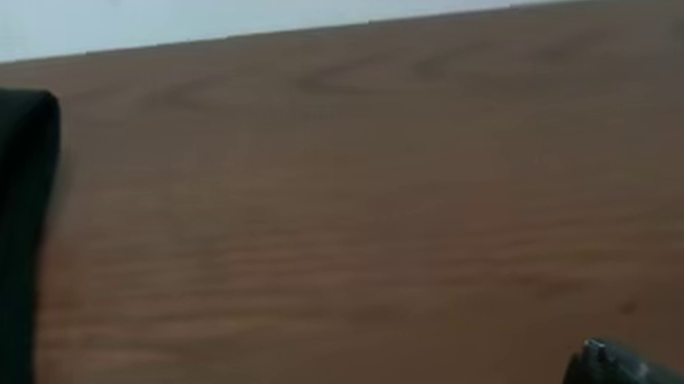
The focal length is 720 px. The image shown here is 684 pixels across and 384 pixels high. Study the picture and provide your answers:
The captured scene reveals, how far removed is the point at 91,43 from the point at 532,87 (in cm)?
35.0

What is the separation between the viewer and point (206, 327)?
1.099 feet

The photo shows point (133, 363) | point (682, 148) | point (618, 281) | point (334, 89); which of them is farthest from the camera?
point (334, 89)

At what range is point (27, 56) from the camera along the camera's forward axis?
0.554 meters

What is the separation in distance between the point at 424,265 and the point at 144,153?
194 millimetres

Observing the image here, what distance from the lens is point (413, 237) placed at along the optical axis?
15.70 inches

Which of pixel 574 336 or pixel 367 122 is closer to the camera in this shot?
pixel 574 336

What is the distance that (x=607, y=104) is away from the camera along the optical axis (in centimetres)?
53.3

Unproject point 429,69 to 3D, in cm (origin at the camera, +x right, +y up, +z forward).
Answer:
(6.5, 9.6, 56.7)

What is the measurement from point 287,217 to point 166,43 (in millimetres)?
258

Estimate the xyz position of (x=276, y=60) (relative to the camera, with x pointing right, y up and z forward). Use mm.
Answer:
(-54, 106, 573)

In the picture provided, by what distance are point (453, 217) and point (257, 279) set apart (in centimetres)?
12.0

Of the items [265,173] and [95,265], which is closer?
[95,265]

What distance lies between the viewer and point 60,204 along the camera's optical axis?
0.404 m

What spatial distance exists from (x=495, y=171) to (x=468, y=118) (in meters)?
0.063

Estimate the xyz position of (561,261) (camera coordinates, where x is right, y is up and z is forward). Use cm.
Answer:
(10.9, -3.4, 38.9)

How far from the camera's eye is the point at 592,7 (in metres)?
0.688

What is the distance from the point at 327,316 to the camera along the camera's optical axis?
0.346m

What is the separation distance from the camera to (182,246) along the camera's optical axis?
379mm

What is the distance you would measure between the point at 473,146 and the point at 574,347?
16.8cm

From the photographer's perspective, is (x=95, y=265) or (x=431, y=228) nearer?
(x=95, y=265)

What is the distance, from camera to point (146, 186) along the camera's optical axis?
42.3cm

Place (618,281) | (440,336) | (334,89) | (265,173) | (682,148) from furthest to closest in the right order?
(334,89) > (682,148) > (265,173) > (618,281) > (440,336)
